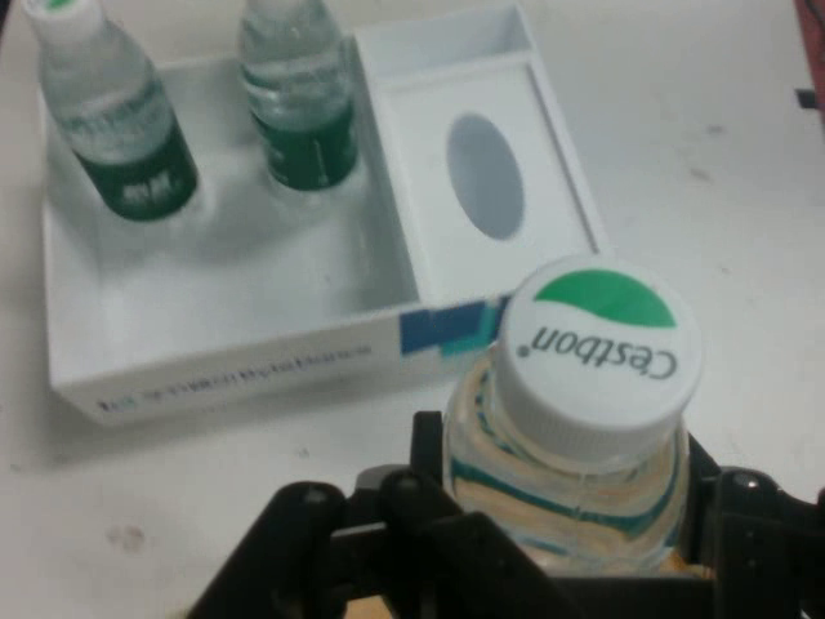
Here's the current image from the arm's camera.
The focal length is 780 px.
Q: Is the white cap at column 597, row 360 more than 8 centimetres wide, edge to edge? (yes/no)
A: No.
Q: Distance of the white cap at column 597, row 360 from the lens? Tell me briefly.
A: 12.8 centimetres, roughly.
